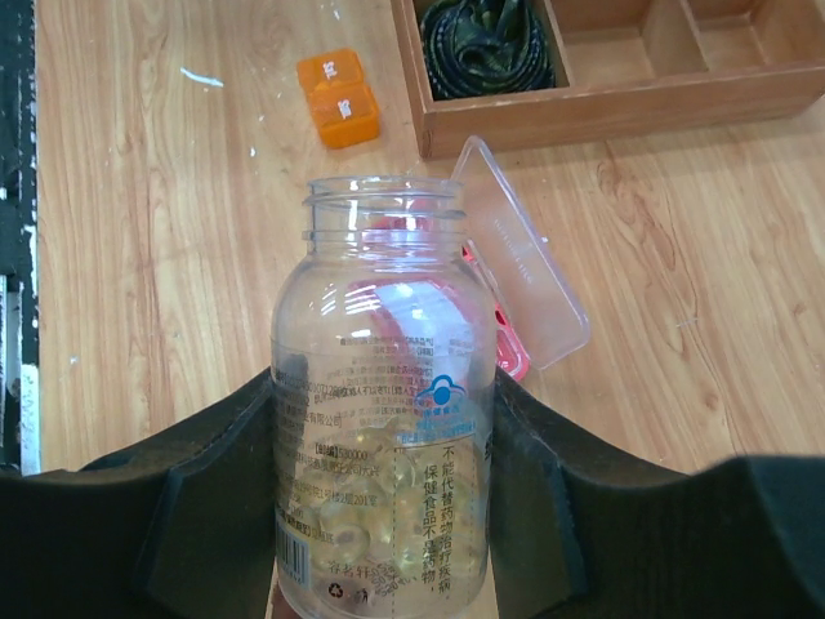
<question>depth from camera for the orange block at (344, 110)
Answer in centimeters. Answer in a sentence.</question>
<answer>The orange block at (344, 110) is at a depth of 30.6 centimeters.</answer>
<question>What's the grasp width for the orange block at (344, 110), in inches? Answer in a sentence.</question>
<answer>The span of the orange block at (344, 110) from edge to edge is 1.6 inches.</answer>
